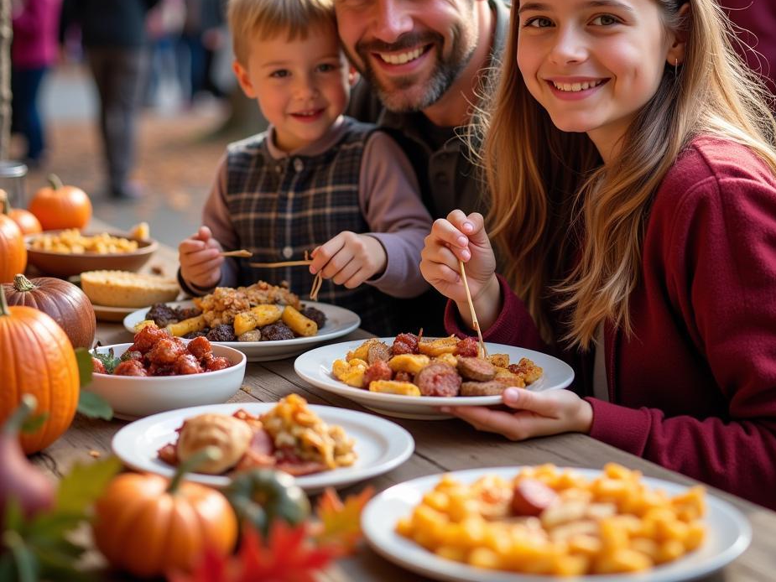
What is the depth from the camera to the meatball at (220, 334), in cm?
240.6
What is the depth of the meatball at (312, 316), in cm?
259.4
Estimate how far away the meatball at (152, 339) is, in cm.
217.2
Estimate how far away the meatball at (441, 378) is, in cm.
198.0
